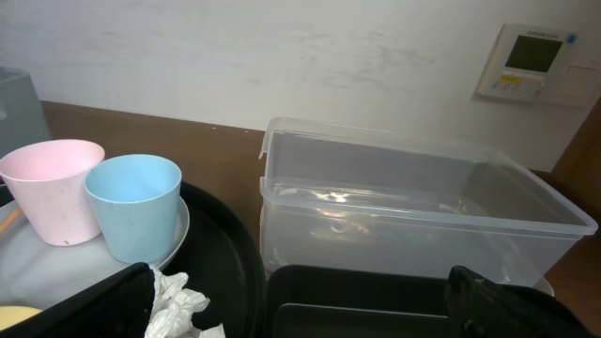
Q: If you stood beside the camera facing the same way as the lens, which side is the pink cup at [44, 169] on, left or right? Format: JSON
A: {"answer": "left"}
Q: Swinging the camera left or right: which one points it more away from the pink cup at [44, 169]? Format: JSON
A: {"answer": "right"}
